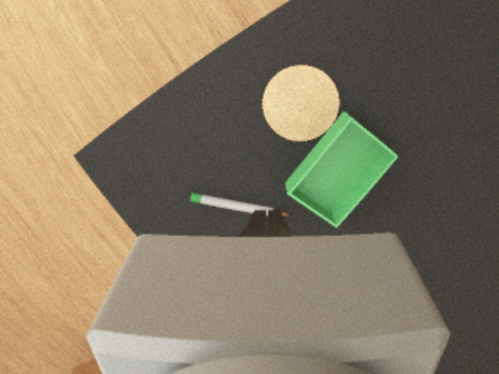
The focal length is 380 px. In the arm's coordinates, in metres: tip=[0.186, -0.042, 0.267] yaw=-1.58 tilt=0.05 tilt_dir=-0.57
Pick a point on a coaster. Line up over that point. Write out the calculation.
Coaster: pixel (301, 103)
Spot straight below the gripper: (260, 103)
Offset right in the picture: about 0.046 m
Offset up in the picture: about -0.001 m
Picture right, in the arm's axes = (cos(yaw), sin(yaw)) = (cos(-1.58), sin(-1.58)) = (-0.009, -1.000)
Picture up, in the arm's axes = (-sin(yaw), cos(yaw)) = (1.000, -0.009)
Move = offset right * picture right + offset up * picture up = 0.046 * (-0.009, -1.000) + (-0.001) * (1.000, -0.009) = (-0.001, -0.046) m
Goal = tip + move = (0.186, -0.042) + (-0.001, -0.046) = (0.185, -0.088) m
Distance to move = sqrt((-0.001)^2 + (-0.046)^2) = 0.046 m
Lined up before moving (within 0.02 m)? 0.046 >= 0.02, so no
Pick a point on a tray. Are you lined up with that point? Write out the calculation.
Tray: pixel (340, 170)
Spot straight below the gripper: (260, 103)
Offset right in the picture: about 0.096 m
Offset up in the picture: about -0.081 m
Picture right, in the arm's axes = (cos(yaw), sin(yaw)) = (cos(-1.58), sin(-1.58)) = (-0.009, -1.000)
Picture up, in the arm's axes = (-sin(yaw), cos(yaw)) = (1.000, -0.009)
Move = offset right * picture right + offset up * picture up = 0.096 * (-0.009, -1.000) + (-0.081) * (1.000, -0.009) = (-0.082, -0.095) m
Goal = tip + move = (0.186, -0.042) + (-0.082, -0.095) = (0.104, -0.137) m
Distance to move = sqrt((-0.082)^2 + (-0.095)^2) = 0.125 m
Lined up (within 0.02 m)? 0.125 >= 0.02, so no
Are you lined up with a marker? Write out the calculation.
Marker: pixel (230, 203)
Spot straight below the gripper: (260, 103)
Offset right in the picture: about -0.037 m
Offset up in the picture: about -0.119 m
Picture right, in the arm's axes = (cos(yaw), sin(yaw)) = (cos(-1.58), sin(-1.58)) = (-0.009, -1.000)
Picture up, in the arm's axes = (-sin(yaw), cos(yaw)) = (1.000, -0.009)
Move = offset right * picture right + offset up * picture up = -0.037 * (-0.009, -1.000) + (-0.119) * (1.000, -0.009) = (-0.119, 0.038) m
Goal = tip + move = (0.186, -0.042) + (-0.119, 0.038) = (0.067, -0.004) m
Distance to move = sqrt((-0.119)^2 + 0.038^2) = 0.125 m
Lined up (within 0.02 m)? 0.125 >= 0.02, so no
